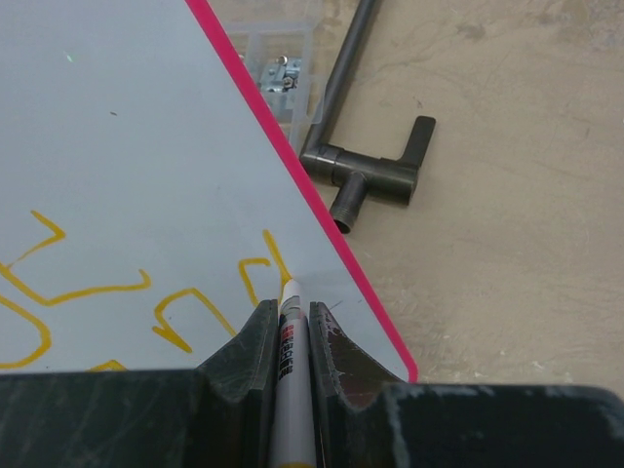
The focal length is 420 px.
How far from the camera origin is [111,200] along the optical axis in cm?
14.4

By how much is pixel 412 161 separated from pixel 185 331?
211 mm

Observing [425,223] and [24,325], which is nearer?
[24,325]

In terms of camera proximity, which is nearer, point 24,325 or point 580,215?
point 24,325

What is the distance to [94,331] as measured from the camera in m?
0.167

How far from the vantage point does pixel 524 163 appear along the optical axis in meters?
0.314

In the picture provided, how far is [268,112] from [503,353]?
0.751ft

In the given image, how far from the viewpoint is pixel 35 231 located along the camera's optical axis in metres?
0.140

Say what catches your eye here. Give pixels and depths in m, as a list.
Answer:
- dark pipe fitting [369,175]: 0.307 m
- marker [290,370]: 0.099 m

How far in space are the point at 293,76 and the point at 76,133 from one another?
247 millimetres

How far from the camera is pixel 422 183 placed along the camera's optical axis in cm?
32.3

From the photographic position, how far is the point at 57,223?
0.142 m

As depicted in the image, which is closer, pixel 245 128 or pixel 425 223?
pixel 245 128

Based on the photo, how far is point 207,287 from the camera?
0.174 metres

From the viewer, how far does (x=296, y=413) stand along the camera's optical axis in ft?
0.274

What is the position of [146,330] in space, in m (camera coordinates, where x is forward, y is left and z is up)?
(0.175, 0.069, -0.040)

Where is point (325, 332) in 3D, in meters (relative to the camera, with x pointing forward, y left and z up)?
(0.109, -0.003, -0.026)

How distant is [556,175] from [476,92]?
0.089 meters
